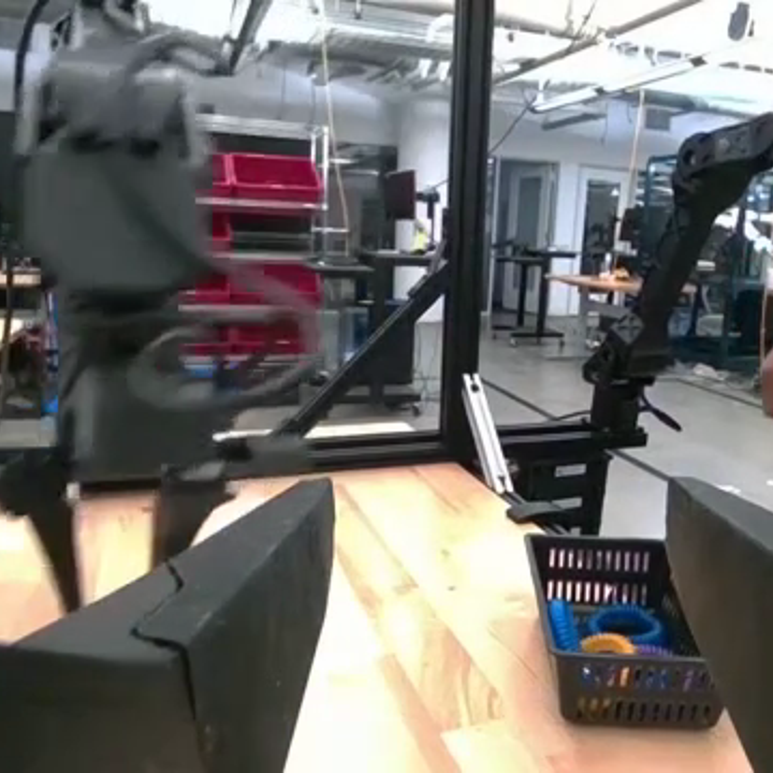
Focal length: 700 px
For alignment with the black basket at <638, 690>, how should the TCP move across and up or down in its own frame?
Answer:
right by 96 mm and down by 225 mm
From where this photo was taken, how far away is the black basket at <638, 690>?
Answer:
376 mm
